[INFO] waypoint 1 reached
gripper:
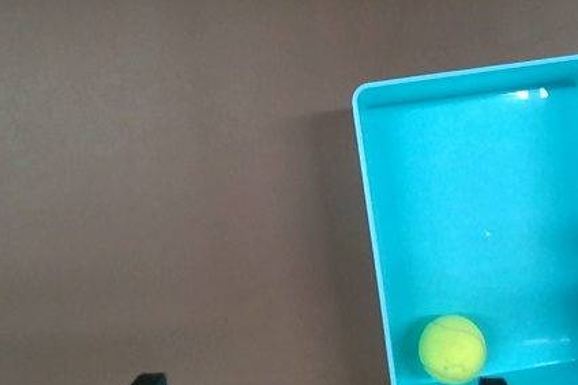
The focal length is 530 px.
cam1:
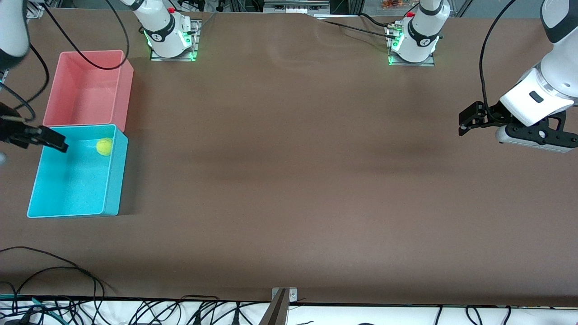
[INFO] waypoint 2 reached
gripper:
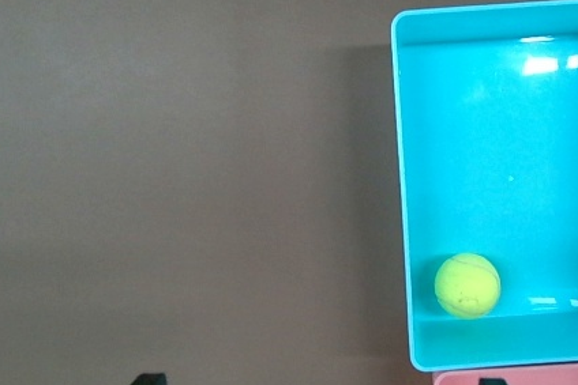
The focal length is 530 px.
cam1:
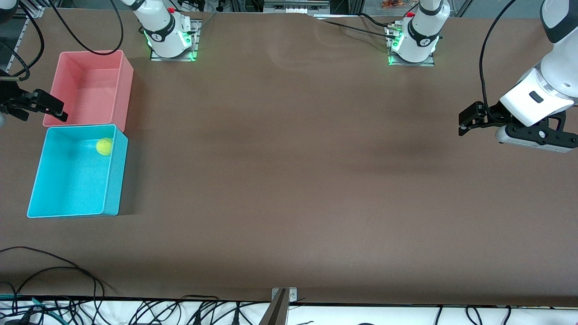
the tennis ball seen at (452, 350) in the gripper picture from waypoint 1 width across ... 7 cm
